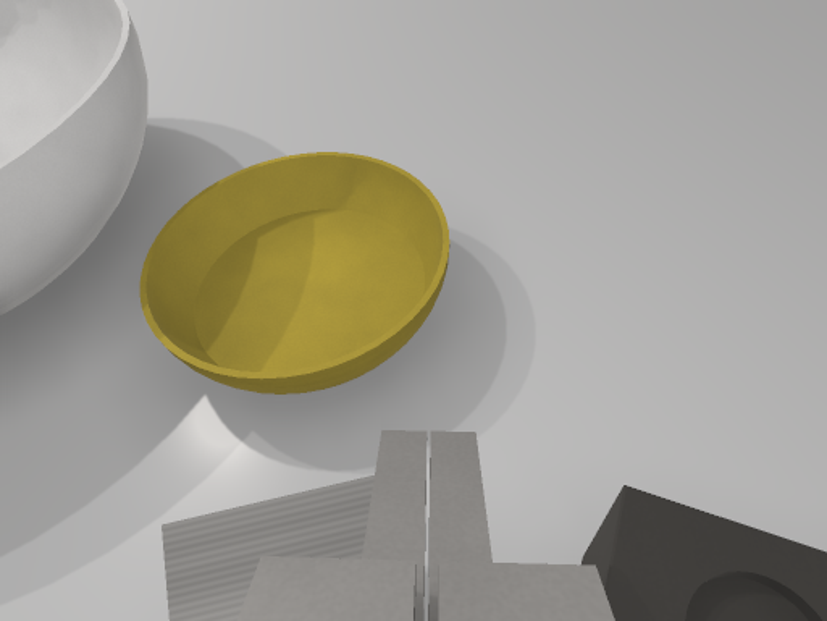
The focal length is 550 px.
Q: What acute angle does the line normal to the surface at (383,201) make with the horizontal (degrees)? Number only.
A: 26
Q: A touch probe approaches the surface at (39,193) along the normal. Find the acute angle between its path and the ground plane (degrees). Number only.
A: 12
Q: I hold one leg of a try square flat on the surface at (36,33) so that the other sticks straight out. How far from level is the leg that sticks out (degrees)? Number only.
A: 22
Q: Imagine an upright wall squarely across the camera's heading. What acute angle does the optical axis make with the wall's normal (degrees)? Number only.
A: 51
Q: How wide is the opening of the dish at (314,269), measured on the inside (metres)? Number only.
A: 0.110
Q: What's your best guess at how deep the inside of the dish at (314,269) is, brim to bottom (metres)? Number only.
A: 0.023
